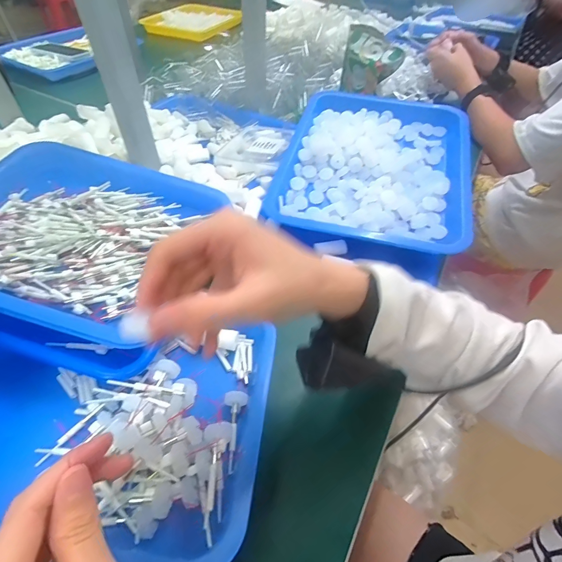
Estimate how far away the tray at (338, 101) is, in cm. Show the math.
Opposite edges: (261, 207), (471, 207)
Real size ≈ 31.6 cm
Size in pixels = 471 - 261 = 210 px
Focal length ≈ 330 px
Distance = focal length * real size / size in pixels = 330 * 31.6 / 210 = 49.7 cm
